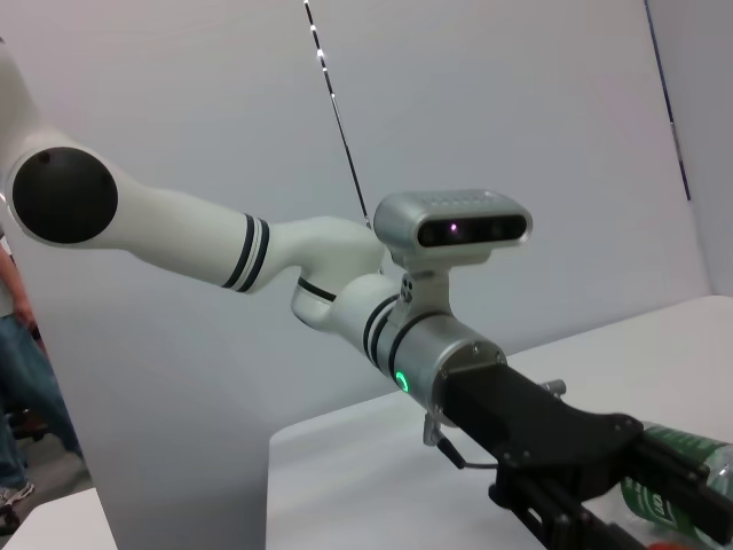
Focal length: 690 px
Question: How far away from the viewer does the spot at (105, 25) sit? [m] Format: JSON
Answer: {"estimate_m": 0.794}

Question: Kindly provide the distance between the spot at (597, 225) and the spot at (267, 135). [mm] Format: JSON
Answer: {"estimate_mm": 431}

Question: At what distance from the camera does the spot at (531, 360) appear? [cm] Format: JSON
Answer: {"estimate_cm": 83.9}

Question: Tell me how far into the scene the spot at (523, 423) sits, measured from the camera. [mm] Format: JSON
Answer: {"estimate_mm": 369}

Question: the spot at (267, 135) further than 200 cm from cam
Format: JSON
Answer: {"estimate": false}

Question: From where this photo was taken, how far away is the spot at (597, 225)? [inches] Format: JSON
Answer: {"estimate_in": 35.2}

